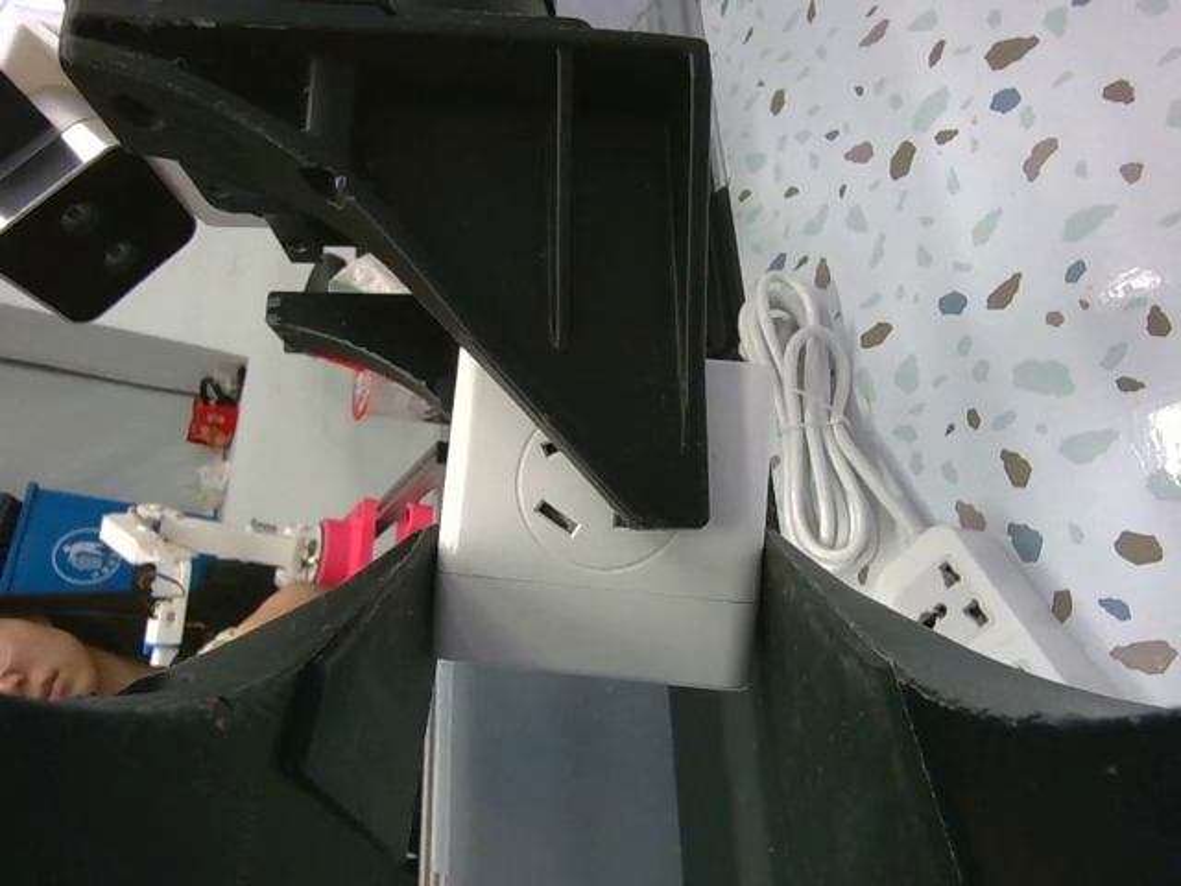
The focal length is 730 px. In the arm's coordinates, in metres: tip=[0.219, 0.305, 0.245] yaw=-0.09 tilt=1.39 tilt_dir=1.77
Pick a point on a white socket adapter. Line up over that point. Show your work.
White socket adapter: at (550, 586)
Going straight down, the gripper lands at: (1131, 618)
Error right in the picture ≈ 0.012 m, after correcting for the viewing angle (in raw pixels, the point is left of the landing spot)
Error up in the picture ≈ -0.012 m, after correcting for the viewing angle (in raw pixels, the point is above the landing spot)
Picture right, in the arm's axes = (cos(yaw), sin(yaw)) = (cos(-0.09), sin(-0.09)) = (0.996, -0.090)
Picture up, in the arm's axes = (-sin(yaw), cos(yaw)) = (0.090, 0.996)
Move = error right × picture right + error up × picture up = 0.012 × (0.996, -0.090) + (-0.012) × (0.090, 0.996) = (0.011, -0.013) m
Target = tip + move = (0.219, 0.305) + (0.011, -0.013) = (0.230, 0.292) m
Distance to move = √(0.011² + (-0.013)²) = 0.017 m
Lined up before the move (within 0.02 m)? 0.017 < 0.02, so yes
